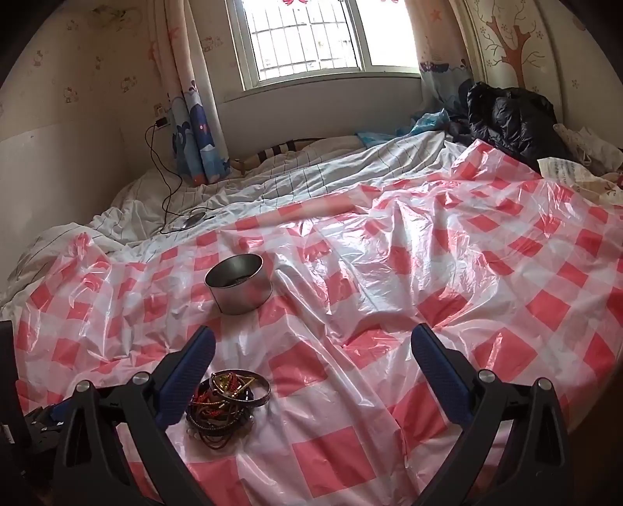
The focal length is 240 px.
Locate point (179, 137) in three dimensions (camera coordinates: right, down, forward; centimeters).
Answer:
(-58.7, -54.1, 82.6)

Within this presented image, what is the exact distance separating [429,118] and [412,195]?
2.364ft

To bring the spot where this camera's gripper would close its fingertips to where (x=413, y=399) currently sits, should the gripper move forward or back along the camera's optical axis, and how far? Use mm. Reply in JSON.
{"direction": "forward", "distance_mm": 41}

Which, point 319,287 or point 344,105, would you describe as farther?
point 344,105

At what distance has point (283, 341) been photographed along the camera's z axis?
10.54 inches

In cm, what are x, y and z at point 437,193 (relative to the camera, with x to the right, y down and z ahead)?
(30.2, -16.4, 51.1)

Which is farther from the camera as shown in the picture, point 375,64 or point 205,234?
point 375,64

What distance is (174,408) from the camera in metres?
0.063

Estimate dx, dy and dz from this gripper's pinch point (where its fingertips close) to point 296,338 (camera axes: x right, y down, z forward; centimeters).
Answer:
(-2.0, 5.2, 13.5)

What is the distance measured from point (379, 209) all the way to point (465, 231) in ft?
0.646

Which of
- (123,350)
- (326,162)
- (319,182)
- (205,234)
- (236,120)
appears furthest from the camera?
(236,120)

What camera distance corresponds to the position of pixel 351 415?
0.571 feet

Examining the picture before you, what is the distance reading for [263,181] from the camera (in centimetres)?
89.7

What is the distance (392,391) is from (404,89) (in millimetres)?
1436

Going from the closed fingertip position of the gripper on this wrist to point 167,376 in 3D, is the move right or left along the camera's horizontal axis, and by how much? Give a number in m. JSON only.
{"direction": "left", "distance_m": 0.054}

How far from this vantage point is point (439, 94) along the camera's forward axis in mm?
922

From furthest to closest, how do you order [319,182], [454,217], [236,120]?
[236,120]
[319,182]
[454,217]

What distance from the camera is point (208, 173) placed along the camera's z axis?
0.936 m

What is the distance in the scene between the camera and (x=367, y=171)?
0.747 metres

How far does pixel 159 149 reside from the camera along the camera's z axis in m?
0.955

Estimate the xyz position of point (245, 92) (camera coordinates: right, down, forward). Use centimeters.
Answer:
(-34.4, -85.4, 95.6)

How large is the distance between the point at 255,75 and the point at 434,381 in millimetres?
1484

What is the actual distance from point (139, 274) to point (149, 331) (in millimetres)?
233

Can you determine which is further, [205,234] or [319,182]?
[319,182]

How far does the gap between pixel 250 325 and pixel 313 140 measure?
1054 mm

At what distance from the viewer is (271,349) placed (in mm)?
264

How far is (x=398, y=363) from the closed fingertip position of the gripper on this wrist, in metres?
0.133
